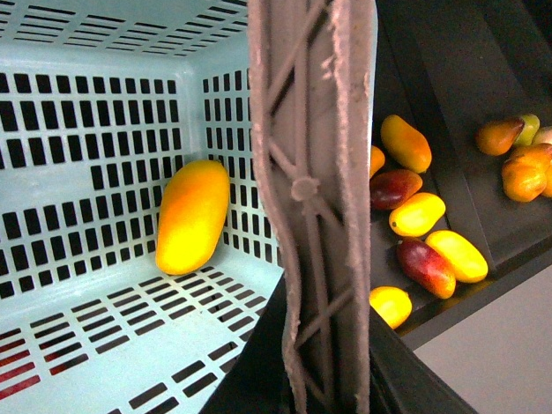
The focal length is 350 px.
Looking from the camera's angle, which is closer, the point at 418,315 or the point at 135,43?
the point at 135,43

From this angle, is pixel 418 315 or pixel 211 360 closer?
pixel 211 360

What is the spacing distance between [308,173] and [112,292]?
306 mm

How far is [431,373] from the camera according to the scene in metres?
0.066

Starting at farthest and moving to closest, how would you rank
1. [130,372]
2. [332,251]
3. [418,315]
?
[418,315]
[130,372]
[332,251]

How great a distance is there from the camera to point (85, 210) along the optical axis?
303 millimetres

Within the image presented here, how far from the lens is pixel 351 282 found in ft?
0.215

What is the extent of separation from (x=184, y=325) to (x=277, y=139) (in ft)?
0.801

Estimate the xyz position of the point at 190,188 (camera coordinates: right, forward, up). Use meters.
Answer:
(-0.075, 0.312, 0.017)

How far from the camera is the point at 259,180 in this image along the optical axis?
72 millimetres

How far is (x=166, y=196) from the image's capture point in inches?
12.40

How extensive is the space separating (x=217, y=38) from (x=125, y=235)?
0.631 ft

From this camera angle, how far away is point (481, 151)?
2.471 ft

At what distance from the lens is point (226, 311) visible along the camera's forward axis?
292 millimetres

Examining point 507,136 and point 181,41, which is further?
point 507,136

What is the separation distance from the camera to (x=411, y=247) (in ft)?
1.958

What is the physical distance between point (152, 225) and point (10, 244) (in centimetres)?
11.3

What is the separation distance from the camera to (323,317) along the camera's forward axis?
0.067 meters

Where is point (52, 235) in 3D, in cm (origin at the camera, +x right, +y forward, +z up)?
(-18.8, 29.2, -2.4)

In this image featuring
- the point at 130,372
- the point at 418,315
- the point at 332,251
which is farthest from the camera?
the point at 418,315

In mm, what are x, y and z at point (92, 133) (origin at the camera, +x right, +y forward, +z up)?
(-156, 296, 62)

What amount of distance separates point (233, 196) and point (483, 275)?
1.692 ft

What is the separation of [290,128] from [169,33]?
0.226m
